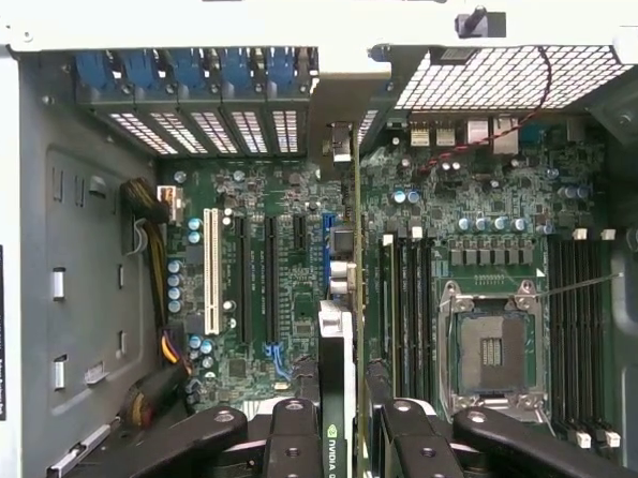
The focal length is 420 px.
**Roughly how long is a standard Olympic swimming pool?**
50 metres

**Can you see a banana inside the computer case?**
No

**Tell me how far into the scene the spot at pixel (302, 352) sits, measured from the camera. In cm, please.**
Looks like 29.6 cm.

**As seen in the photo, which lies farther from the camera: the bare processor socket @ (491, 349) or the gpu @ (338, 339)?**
The bare processor socket is farther.

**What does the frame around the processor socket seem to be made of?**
Metal

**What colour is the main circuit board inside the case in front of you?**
Green

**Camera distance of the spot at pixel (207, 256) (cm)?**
Maybe 28.3 cm.

